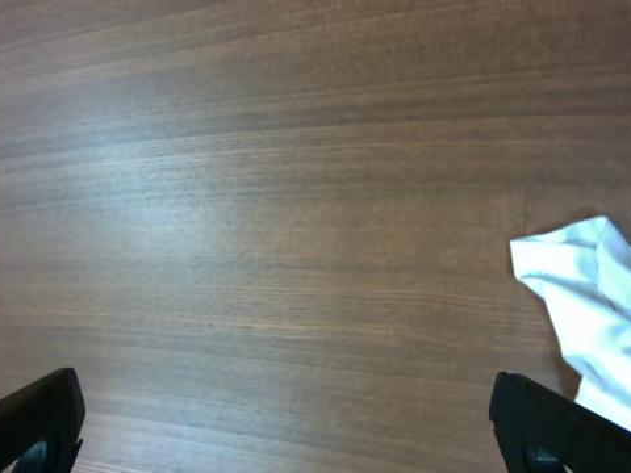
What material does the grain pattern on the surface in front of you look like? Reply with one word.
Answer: Wood
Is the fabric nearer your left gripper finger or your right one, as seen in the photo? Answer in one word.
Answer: Right
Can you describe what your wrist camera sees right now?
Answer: I see a brown surface with a soft patch of reflected light towards the left. A crumpled piece of white fabric lies at the right edge, partly out of view. The dark tips of my gripper show in the two bottom corners.
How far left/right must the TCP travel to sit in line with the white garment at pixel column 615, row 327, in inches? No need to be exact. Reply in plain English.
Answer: 7in right.
